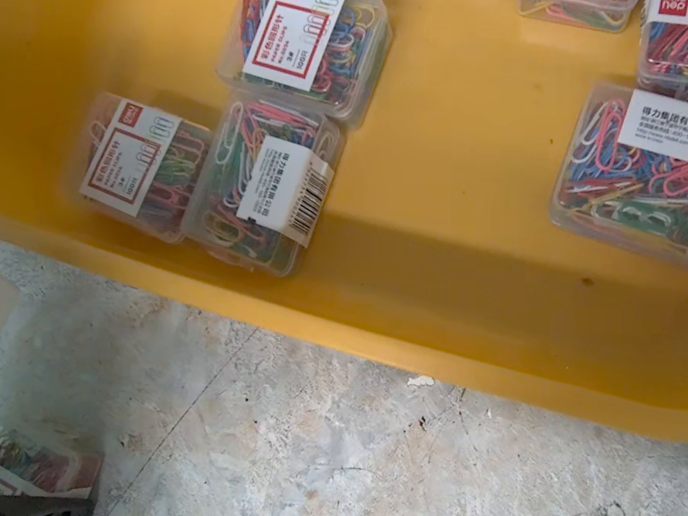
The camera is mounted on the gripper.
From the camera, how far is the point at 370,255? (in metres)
around 0.240m
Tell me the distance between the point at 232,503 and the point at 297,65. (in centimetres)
around 18.5cm
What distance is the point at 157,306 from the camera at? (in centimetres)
around 27.1cm
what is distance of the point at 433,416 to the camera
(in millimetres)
around 215mm
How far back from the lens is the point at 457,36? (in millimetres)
around 251mm
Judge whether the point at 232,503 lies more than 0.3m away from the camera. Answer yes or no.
no
